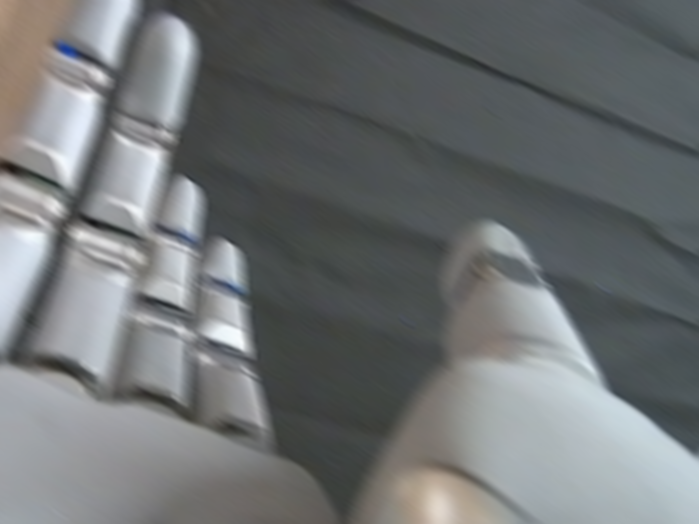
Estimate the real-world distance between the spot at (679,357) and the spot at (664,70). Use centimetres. Roughly 28.9 cm.
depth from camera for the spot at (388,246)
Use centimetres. I'd say 62.2 cm.
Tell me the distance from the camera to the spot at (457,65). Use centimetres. Approximately 63.3 cm.
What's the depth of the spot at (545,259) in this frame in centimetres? Depth: 68.6 cm.
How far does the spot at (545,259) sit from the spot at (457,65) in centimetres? Close to 21.2 cm.
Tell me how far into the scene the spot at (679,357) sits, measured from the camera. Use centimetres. I'd say 75.5 cm.
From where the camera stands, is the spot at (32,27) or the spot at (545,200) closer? The spot at (32,27) is in front.
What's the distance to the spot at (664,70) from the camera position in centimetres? Close to 71.6 cm.
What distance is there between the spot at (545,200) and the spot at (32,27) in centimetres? I get 53.1 cm.
